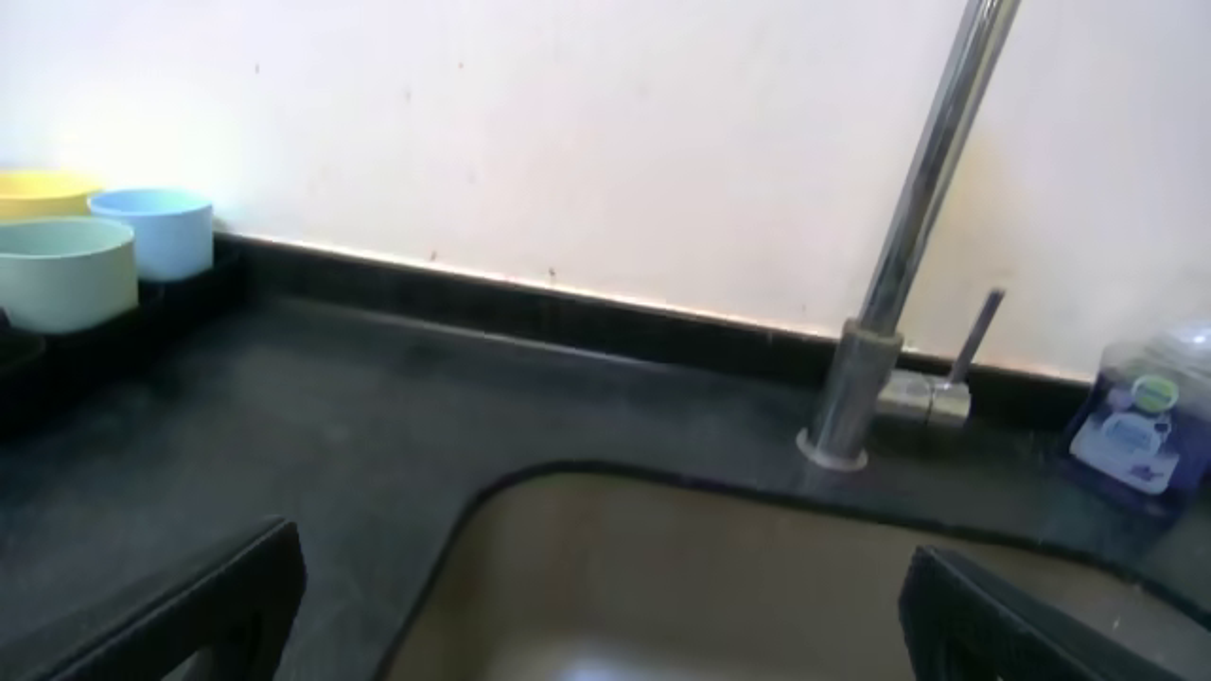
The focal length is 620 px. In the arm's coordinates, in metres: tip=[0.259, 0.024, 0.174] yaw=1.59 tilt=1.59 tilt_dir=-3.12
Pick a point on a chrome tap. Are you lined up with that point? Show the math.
Chrome tap: pixel (909, 246)
Where the gripper would land if lowered vertically: below the picture
Gap right in the picture: about 0.184 m
Gap up in the picture: about 0.292 m
Picture right, in the arm's axes = (cos(yaw), sin(yaw)) = (cos(1.59), sin(1.59)) = (-0.019, 1.000)
Picture up, in the arm's axes = (-sin(yaw), cos(yaw)) = (-1.000, -0.019)
Move = gap right * picture right + gap up * picture up = 0.184 * (-0.019, 1.000) + 0.292 * (-1.000, -0.019) = (-0.295, 0.178) m
New position = tip + move = (0.259, 0.024) + (-0.295, 0.178) = (-0.036, 0.202) m
Length of the move = sqrt((-0.295)^2 + 0.178^2) = 0.345 m
Lined up (within 0.02 m)? 0.345 >= 0.02, so no
